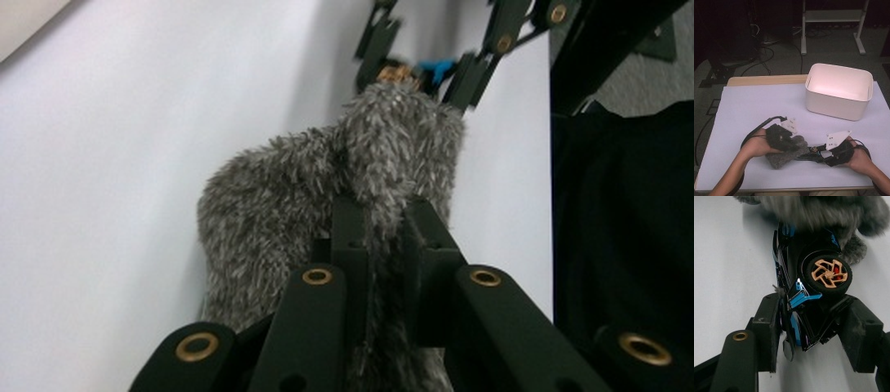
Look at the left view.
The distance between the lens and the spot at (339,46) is 22.5 centimetres.
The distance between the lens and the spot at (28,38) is 20.5 centimetres.
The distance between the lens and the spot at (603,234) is 26.6 centimetres.
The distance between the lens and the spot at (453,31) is 23.6 centimetres.
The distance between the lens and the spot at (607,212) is 27.2 centimetres.
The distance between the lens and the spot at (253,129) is 20.3 centimetres.
